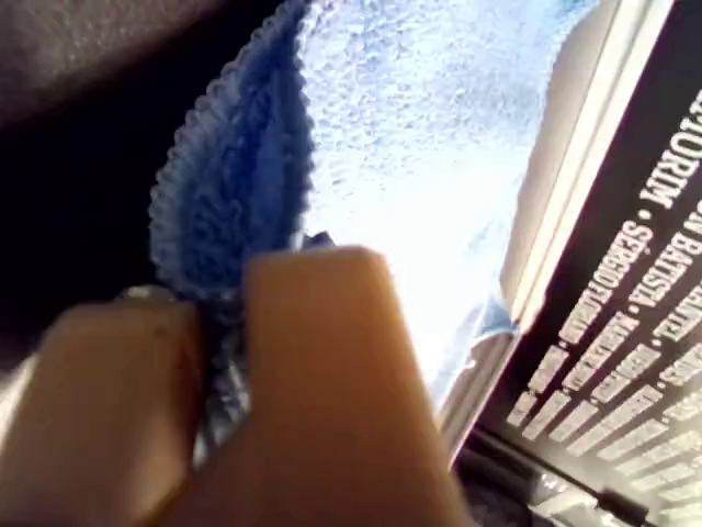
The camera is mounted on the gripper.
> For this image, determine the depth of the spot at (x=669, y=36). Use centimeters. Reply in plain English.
37.7 cm, roughly.
